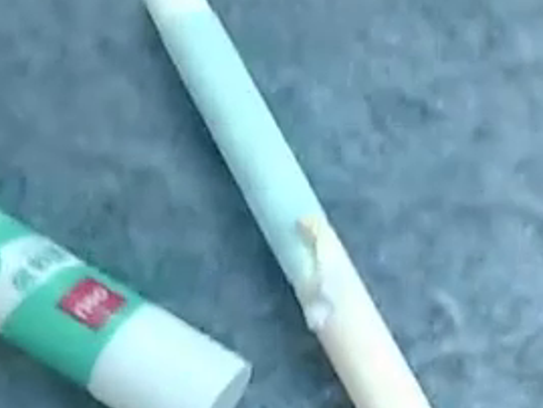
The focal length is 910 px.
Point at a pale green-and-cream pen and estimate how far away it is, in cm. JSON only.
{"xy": [323, 289], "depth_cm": 16.9}
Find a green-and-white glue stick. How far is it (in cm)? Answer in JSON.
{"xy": [33, 297], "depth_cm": 16.0}
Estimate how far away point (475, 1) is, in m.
0.193
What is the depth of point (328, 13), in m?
0.191
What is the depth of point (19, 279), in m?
0.161
